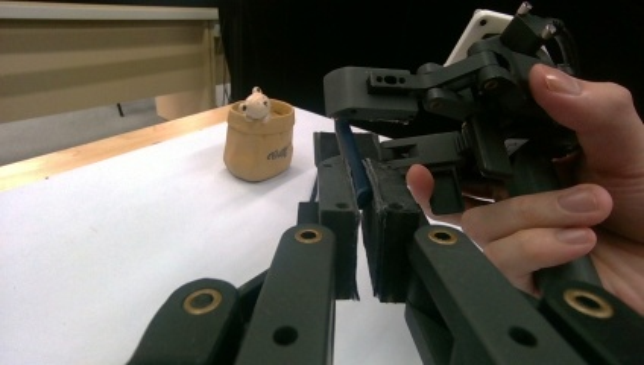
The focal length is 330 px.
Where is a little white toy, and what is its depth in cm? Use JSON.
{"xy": [255, 107], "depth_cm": 33.5}
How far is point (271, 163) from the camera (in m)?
0.379
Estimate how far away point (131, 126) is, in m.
2.099
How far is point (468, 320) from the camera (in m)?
0.051
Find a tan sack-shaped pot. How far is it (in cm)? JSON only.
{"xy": [258, 149], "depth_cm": 36.4}
